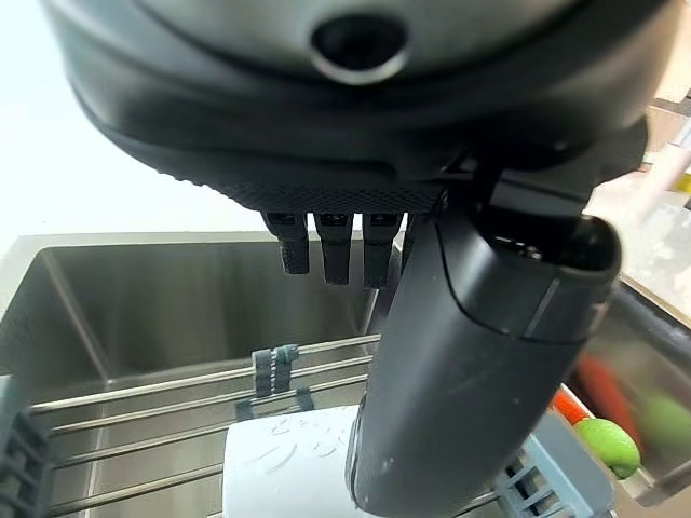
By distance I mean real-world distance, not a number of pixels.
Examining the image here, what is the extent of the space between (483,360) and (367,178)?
0.153 feet

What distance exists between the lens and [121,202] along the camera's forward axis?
0.39 meters

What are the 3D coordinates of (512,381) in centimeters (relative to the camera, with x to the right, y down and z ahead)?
(3.3, 2.4, 7.3)

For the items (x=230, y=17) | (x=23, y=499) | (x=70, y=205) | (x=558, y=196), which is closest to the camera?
(x=230, y=17)

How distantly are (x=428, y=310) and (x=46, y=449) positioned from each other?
0.27 meters

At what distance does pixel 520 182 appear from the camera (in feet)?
0.21

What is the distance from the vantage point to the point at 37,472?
0.19 m

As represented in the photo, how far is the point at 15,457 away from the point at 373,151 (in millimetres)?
266

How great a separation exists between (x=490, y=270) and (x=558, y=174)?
2.3 cm

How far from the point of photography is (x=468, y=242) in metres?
0.07

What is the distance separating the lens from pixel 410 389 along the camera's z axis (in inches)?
3.31

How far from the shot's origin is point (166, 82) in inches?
1.92

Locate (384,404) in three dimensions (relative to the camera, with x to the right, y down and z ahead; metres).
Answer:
(0.006, 0.038, 0.093)

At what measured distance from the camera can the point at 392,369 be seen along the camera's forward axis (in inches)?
3.48

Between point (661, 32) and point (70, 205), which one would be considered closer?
point (661, 32)

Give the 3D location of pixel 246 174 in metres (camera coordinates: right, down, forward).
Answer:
(-0.023, -0.020, 0.066)

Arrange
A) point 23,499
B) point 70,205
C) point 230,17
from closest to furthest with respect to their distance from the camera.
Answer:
point 230,17 → point 23,499 → point 70,205

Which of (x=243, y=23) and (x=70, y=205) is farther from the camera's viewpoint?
(x=70, y=205)

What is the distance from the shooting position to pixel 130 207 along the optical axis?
0.39 meters

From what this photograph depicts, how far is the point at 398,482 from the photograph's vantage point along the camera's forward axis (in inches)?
3.90

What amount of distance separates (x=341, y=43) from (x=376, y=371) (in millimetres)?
80

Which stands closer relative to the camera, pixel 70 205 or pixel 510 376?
pixel 510 376

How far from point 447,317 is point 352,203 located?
0.04 metres
